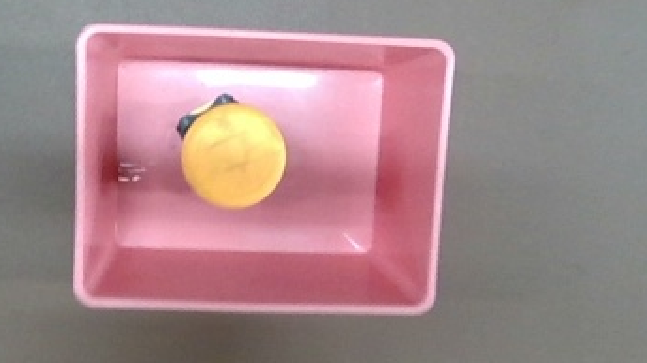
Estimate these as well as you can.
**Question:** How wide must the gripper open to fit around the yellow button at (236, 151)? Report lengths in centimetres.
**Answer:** The width across the yellow button at (236, 151) works out to 3.8 cm.

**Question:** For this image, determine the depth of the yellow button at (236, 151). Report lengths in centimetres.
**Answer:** The distance between the lens and the yellow button at (236, 151) is 26.8 cm.

